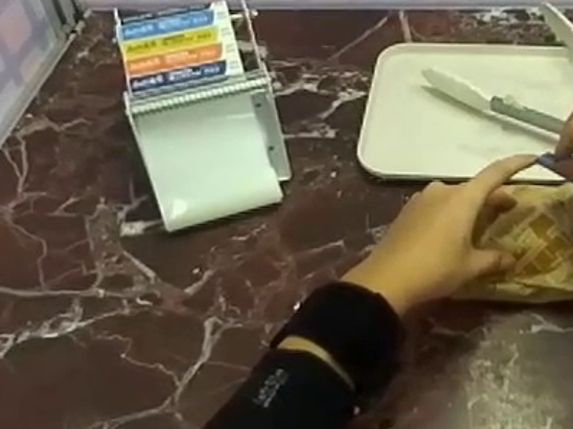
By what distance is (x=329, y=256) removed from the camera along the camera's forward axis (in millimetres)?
697

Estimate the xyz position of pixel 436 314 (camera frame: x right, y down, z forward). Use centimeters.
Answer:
(12.6, 8.5, 63.4)

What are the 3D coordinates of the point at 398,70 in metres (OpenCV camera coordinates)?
(0.124, -0.163, 0.843)

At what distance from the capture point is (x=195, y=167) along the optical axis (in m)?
0.72

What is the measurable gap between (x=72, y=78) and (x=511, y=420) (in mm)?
643

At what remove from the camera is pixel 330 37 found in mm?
934

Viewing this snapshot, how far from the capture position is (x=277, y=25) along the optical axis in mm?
979

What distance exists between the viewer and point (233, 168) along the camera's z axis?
0.73 metres

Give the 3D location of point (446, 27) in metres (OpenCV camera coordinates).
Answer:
(0.196, -0.233, 0.912)

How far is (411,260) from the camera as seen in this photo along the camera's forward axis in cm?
53.5

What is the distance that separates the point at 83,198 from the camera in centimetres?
79.8

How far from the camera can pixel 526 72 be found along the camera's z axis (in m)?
0.81

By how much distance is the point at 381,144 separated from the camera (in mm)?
767
